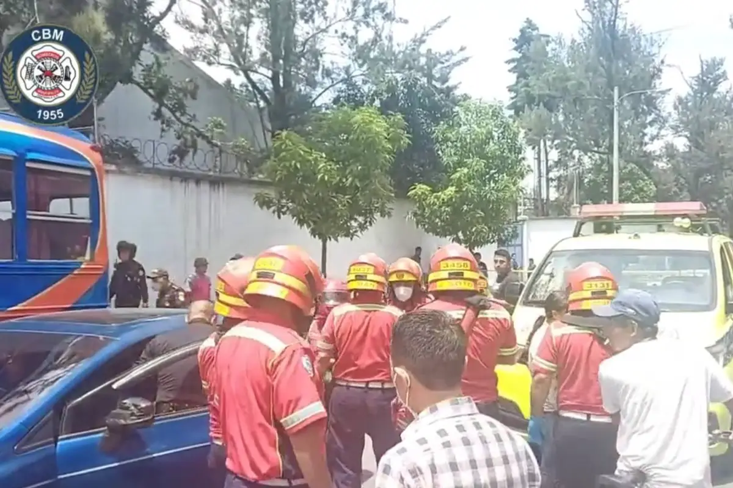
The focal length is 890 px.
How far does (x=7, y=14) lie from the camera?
14.0m

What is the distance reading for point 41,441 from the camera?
388 centimetres

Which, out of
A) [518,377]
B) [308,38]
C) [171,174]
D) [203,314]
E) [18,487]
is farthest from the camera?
[308,38]

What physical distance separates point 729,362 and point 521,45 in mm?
42996

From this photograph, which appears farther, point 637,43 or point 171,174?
point 637,43

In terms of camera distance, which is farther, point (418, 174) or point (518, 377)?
point (418, 174)

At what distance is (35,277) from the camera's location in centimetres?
810

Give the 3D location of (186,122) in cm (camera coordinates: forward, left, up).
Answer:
(1930, 388, 262)

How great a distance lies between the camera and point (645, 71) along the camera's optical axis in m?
33.3

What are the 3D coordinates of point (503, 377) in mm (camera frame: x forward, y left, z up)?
(6477, -993, -967)

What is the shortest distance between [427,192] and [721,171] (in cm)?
1760

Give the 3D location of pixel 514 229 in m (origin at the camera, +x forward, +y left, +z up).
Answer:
(26.16, -4.33, 0.44)

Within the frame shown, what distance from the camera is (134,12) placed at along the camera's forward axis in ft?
55.5

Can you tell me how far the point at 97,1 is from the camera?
612 inches

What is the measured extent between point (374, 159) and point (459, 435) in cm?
1410

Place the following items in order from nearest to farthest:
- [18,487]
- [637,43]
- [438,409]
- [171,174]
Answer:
1. [438,409]
2. [18,487]
3. [171,174]
4. [637,43]

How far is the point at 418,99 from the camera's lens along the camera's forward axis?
25031mm

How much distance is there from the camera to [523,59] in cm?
4694

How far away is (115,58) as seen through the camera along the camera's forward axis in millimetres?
16359

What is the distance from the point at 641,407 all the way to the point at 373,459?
4452mm

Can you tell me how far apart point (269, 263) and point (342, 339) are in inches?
97.6

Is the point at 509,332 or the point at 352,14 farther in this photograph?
the point at 352,14

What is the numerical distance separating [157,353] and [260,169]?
13745 millimetres
